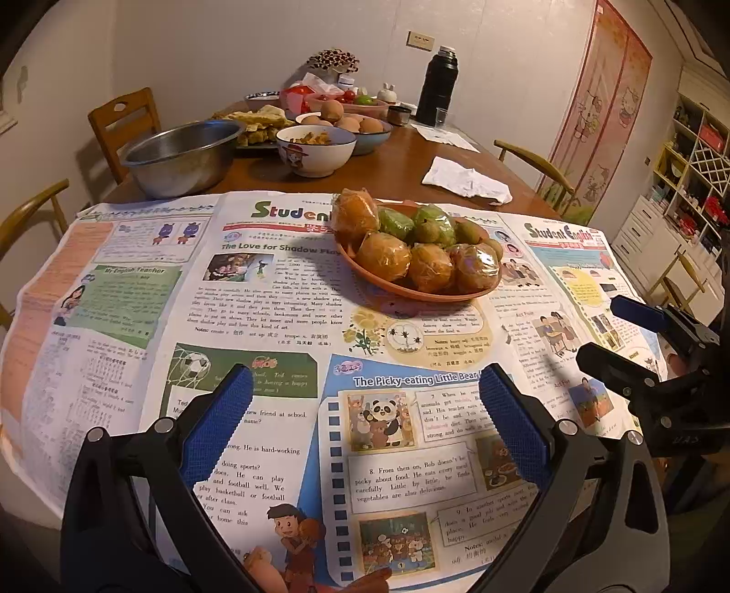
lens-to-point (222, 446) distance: 7.7 cm
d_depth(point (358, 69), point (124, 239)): 60.0 cm
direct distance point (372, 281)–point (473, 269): 8.0 cm
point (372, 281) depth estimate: 20.5 cm
